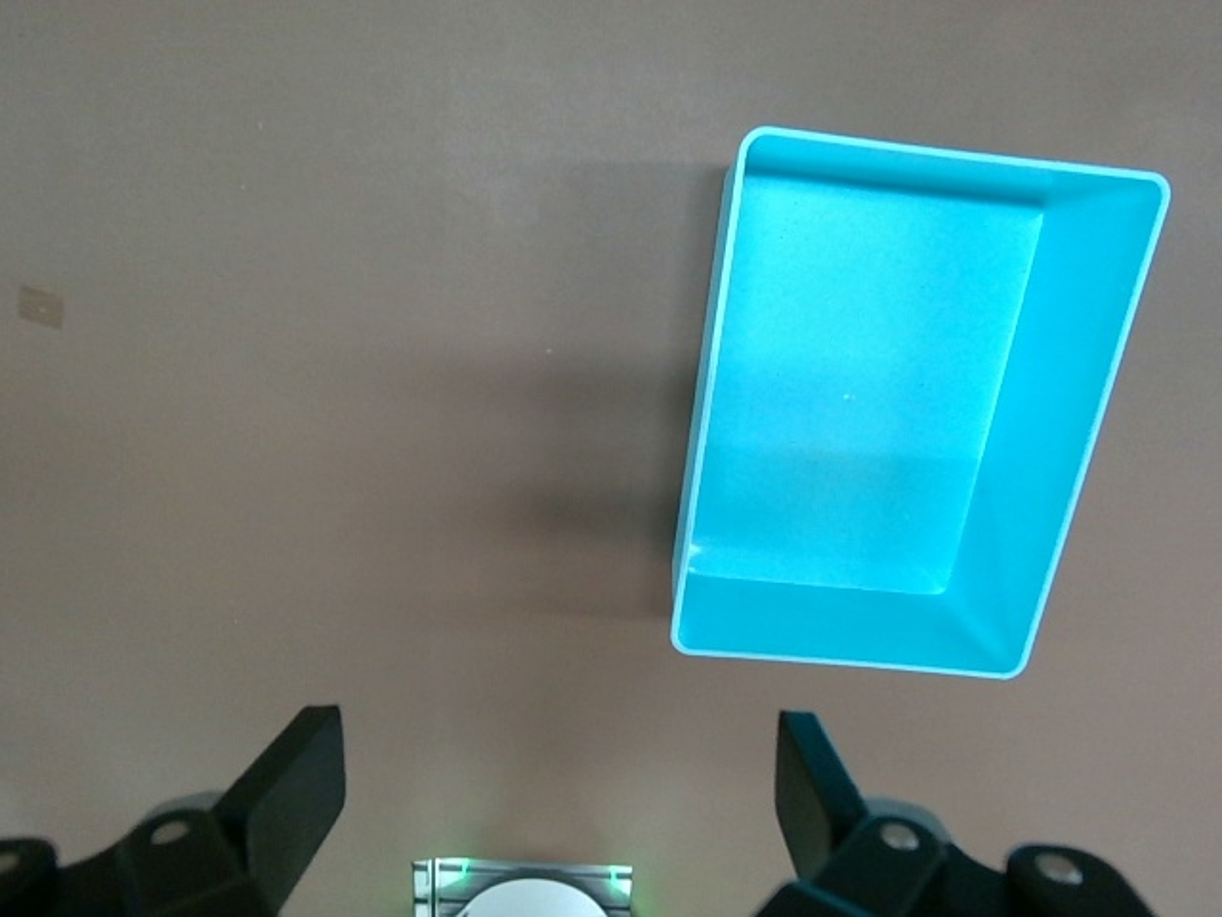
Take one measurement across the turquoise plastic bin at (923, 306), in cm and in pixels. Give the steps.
Real span ≈ 24.0 cm
Edge pixels: (699, 383), (1095, 436)
Span in the image = √((1095 − 699)² + (436 − 383)²) = 400 px
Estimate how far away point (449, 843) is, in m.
0.651
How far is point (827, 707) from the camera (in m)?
0.612
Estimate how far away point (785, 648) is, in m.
0.491
